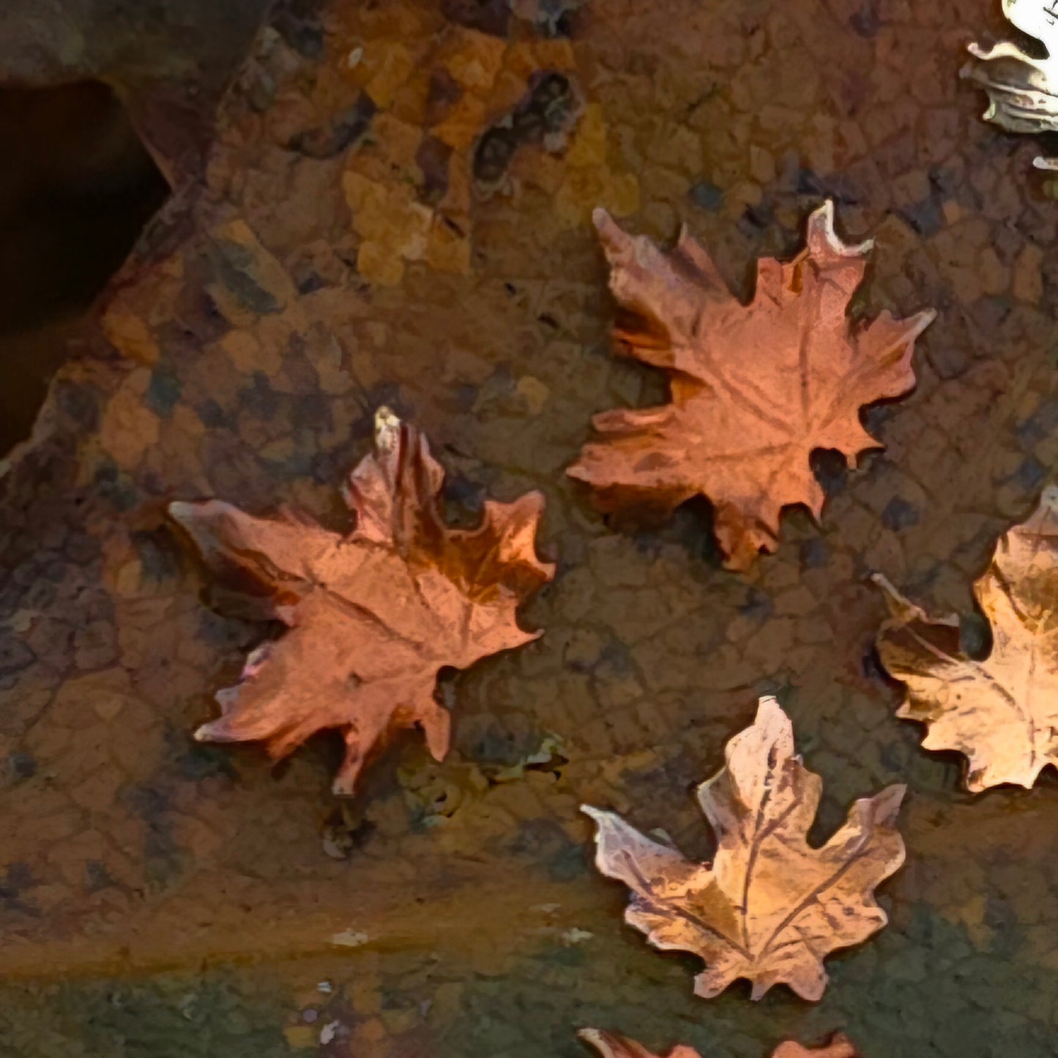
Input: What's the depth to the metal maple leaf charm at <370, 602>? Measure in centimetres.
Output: 7.1 centimetres
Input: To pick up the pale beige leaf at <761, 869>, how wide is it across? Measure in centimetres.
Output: 1.1 centimetres
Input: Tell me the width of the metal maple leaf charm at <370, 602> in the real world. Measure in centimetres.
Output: 1.6 centimetres
